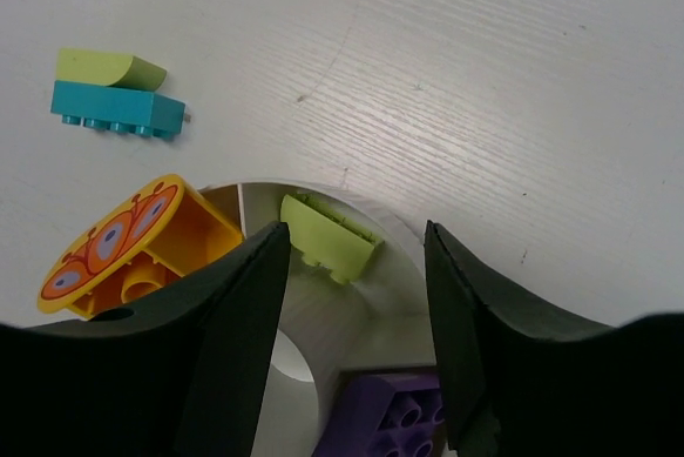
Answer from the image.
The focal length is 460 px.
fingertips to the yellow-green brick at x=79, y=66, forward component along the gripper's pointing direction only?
13.3cm in the pointing direction.
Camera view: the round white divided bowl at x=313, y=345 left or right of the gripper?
Left, I think.
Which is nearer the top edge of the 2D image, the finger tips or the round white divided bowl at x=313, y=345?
The finger tips are nearer the top of the 2D image than the round white divided bowl at x=313, y=345.
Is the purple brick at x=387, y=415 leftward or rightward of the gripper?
Right!
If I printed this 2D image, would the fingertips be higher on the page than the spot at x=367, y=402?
Yes.
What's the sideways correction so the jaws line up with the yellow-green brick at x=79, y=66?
Should be 16.4cm to the left.
